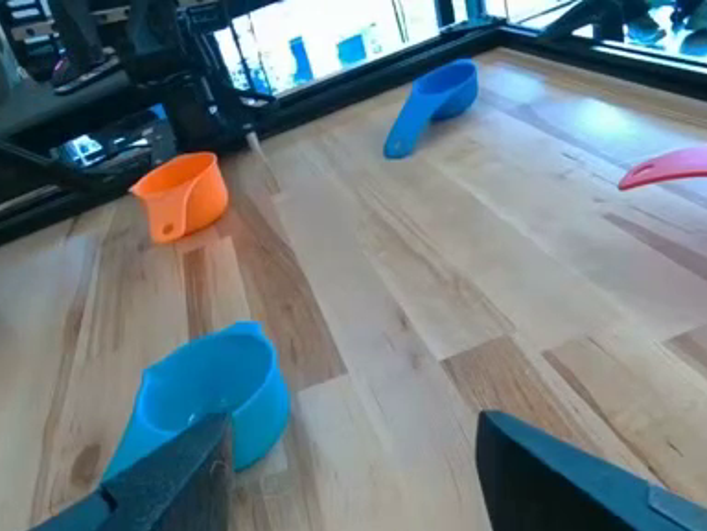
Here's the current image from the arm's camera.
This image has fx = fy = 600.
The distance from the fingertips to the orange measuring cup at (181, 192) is 42.5 cm.
